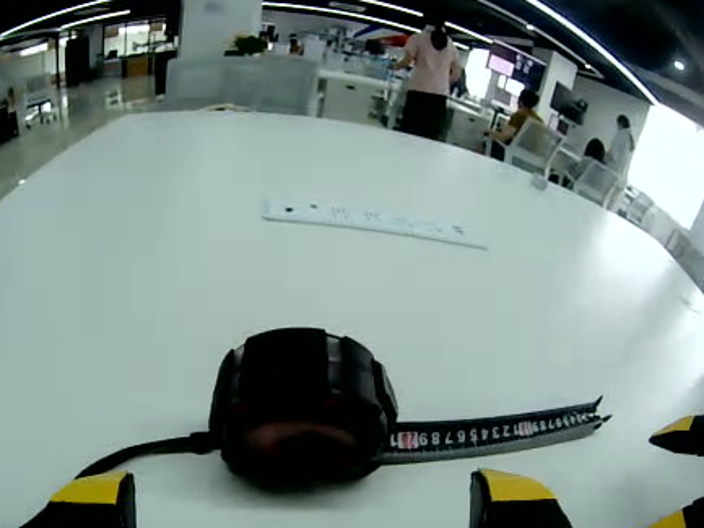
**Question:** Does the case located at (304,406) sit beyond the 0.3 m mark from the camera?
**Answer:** no

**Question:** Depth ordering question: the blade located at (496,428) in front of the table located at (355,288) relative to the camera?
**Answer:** yes

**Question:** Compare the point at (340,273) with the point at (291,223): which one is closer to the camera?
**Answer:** The point at (340,273) sits closer.

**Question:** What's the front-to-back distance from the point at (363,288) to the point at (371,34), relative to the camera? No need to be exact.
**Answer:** It's 4.95 m deeper.

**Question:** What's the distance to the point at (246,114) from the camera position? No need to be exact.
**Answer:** The depth is 0.81 m.

